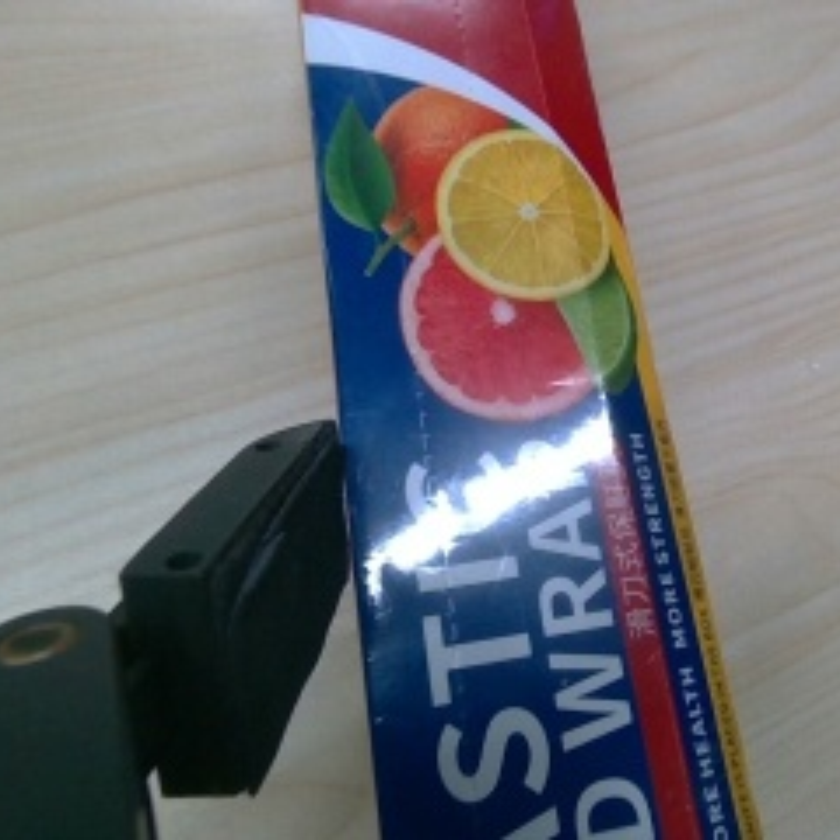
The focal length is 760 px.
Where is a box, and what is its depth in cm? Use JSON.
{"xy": [551, 715], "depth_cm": 8.0}
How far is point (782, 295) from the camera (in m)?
0.195
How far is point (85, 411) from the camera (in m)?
0.149
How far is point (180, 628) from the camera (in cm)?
6.5
